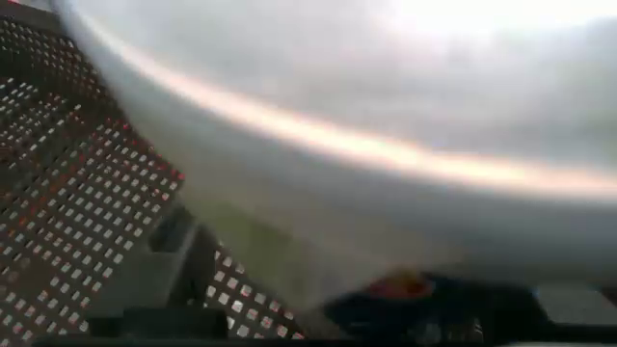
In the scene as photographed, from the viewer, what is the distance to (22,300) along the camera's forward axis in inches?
9.20

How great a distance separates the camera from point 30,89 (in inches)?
13.24

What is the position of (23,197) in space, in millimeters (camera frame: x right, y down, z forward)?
(-255, 16, 276)

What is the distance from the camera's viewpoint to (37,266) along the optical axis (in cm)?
24.6

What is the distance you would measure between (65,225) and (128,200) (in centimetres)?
5.4

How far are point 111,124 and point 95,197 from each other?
3.19 inches

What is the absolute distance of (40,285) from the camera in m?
0.24

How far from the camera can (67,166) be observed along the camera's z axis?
0.29 m

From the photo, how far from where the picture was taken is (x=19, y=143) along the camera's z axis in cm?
30.4

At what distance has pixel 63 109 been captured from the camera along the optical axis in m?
0.32

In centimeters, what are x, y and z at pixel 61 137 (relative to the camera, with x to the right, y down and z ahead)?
(-24.5, -4.1, 30.6)

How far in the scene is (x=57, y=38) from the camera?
27.6 centimetres

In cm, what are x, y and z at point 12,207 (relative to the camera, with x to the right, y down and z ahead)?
(-26.2, 2.5, 27.3)

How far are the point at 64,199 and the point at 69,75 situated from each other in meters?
0.13

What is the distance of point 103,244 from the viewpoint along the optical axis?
25.1cm
